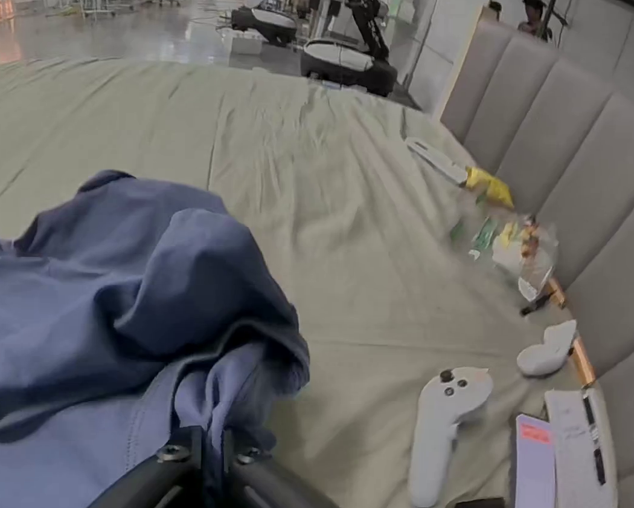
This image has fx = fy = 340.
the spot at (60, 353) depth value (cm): 16
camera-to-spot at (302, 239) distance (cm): 39
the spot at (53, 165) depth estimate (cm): 35
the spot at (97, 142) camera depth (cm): 41
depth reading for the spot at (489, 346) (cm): 38
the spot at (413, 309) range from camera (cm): 37
